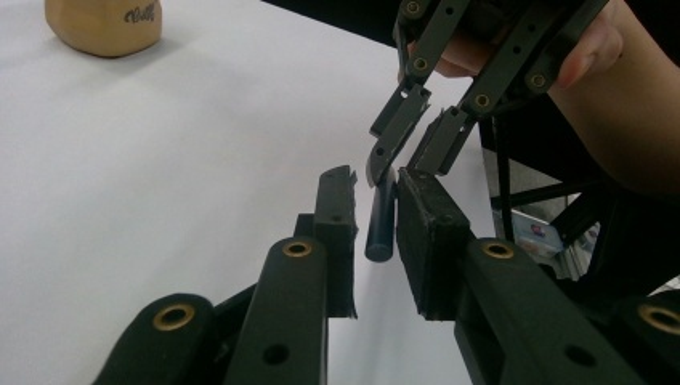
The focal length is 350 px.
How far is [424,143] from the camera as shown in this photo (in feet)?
0.42

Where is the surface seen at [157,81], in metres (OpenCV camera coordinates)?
(-0.144, -0.089, 0.276)

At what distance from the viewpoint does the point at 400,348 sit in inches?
6.85

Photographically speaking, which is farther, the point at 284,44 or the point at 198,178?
the point at 284,44

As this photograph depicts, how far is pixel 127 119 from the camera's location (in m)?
0.24

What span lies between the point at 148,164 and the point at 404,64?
0.17 metres

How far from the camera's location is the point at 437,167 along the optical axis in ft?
0.42

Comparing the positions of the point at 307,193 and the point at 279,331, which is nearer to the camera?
the point at 279,331

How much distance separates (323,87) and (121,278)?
24.4cm

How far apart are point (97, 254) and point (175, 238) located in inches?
1.38

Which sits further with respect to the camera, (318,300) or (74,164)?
(74,164)

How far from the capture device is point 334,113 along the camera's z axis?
1.023 feet

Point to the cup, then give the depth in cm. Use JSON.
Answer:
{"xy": [103, 28], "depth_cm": 26.2}

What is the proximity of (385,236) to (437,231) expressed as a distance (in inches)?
0.70

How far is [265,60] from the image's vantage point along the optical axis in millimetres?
348

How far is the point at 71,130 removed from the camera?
0.708 feet

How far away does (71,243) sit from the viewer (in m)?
0.17

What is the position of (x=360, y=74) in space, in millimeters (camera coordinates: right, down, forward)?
(24, -128, 379)
